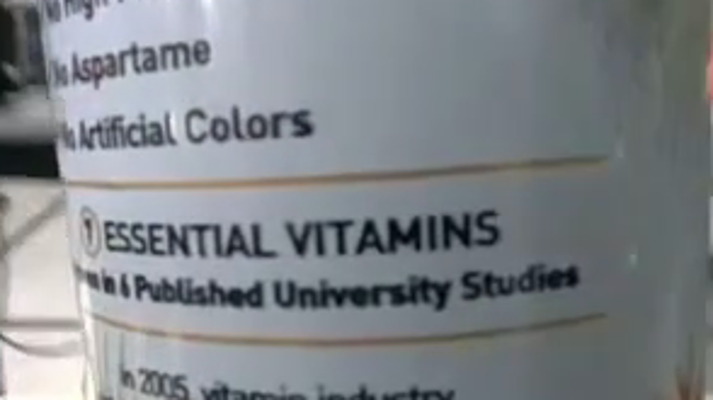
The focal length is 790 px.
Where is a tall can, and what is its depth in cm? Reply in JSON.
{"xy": [377, 13], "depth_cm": 5.1}
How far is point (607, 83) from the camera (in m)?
0.054
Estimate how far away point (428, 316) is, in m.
0.054
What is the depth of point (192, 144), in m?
0.056
